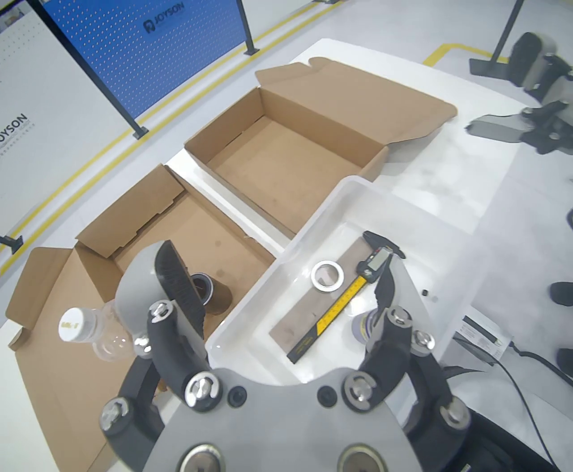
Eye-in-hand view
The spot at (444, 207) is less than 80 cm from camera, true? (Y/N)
Y.

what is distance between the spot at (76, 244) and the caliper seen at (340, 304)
About 46.8 cm.

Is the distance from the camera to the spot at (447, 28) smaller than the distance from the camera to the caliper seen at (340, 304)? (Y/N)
N.

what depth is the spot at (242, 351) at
About 31.6 cm.

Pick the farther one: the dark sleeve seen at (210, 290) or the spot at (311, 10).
The spot at (311, 10).

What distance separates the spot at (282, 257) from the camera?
About 26.1 cm.

